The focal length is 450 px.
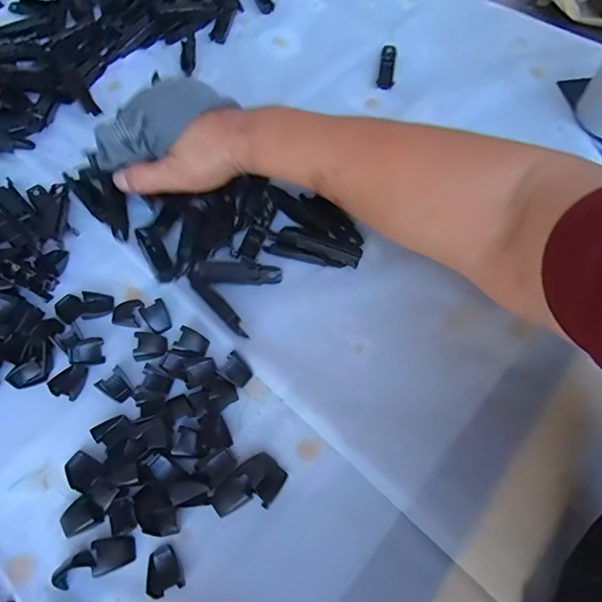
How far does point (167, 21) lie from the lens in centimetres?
47.3

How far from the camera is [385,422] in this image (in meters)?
0.294

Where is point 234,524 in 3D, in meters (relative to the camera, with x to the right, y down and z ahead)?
(-0.039, 0.132, 0.268)

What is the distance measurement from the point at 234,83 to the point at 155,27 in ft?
0.363

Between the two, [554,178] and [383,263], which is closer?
[554,178]

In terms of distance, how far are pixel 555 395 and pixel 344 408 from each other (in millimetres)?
134

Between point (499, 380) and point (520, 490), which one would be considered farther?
point (499, 380)

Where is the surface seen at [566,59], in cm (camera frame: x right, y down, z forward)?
(25.7, -23.4, 43.8)

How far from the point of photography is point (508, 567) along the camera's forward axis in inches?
10.08

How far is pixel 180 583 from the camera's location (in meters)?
0.255

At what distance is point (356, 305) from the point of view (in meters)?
0.336

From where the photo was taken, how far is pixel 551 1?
64.3cm

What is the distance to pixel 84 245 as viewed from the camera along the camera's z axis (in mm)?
361

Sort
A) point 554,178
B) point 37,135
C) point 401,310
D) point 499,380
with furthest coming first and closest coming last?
point 37,135, point 401,310, point 499,380, point 554,178

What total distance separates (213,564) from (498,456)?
0.181 meters

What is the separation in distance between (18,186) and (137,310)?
6.72 inches

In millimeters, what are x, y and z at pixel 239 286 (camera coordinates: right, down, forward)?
(-46, -11, 337)

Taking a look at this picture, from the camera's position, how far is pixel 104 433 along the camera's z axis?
29.4 cm

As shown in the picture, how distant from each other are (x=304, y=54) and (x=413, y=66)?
0.113 metres

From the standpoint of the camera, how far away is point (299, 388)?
11.98 inches

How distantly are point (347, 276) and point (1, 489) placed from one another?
0.875 feet

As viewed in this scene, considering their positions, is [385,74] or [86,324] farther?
[385,74]

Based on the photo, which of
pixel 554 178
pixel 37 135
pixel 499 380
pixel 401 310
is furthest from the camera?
pixel 37 135
